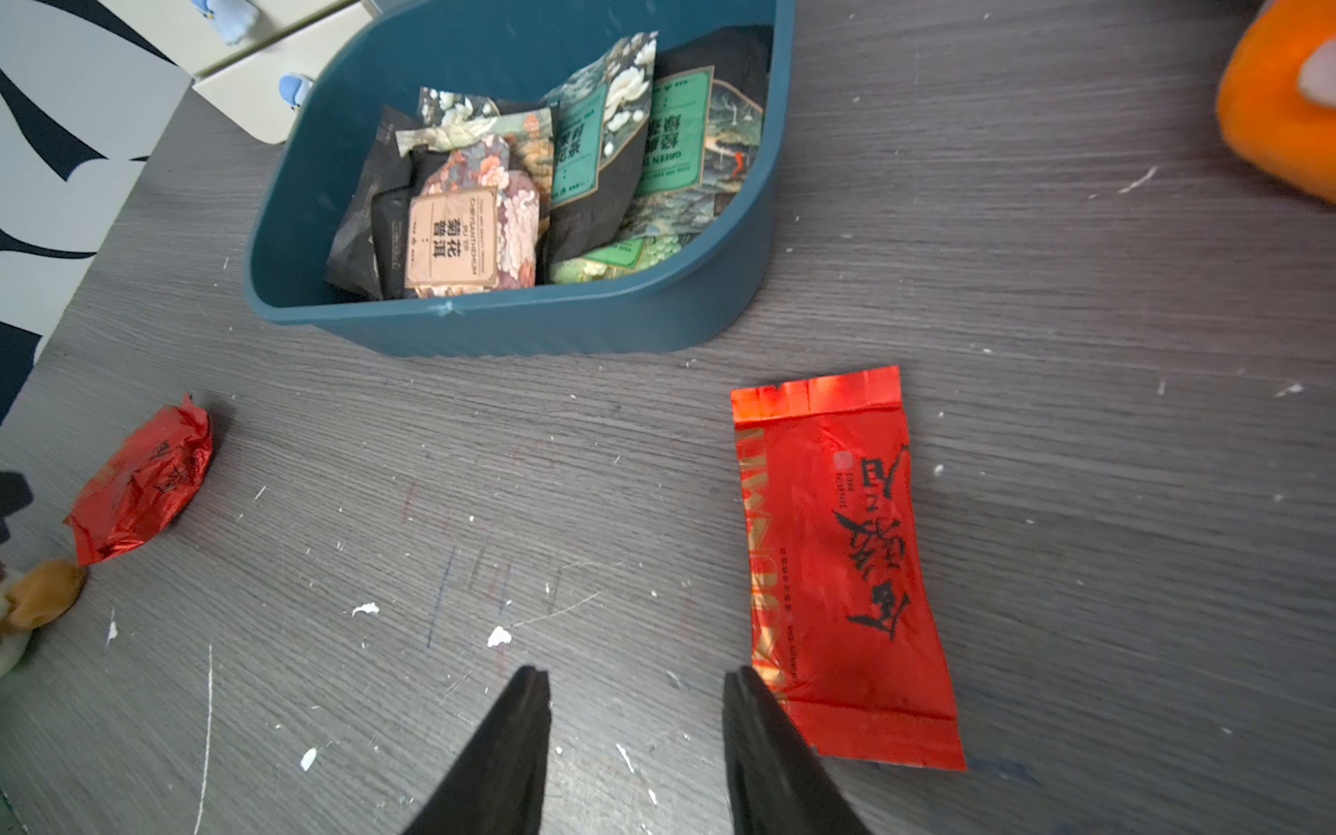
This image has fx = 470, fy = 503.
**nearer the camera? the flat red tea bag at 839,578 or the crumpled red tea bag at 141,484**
the flat red tea bag

